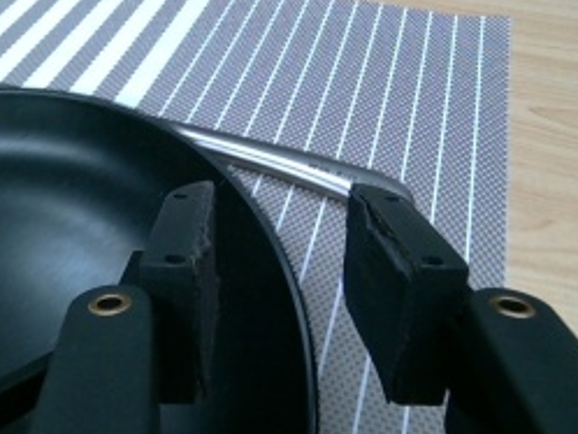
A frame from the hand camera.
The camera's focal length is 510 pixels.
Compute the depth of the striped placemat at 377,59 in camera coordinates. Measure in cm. Approximately 24.1 cm.
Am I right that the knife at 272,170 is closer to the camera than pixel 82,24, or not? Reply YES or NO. YES
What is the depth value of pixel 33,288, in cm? The depth is 14.9 cm.
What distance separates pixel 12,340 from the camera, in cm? Estimated at 13.9 cm.
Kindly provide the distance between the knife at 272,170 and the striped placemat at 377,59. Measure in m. My estimate is 0.090 m.
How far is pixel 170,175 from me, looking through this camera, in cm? The depth is 16.1 cm.
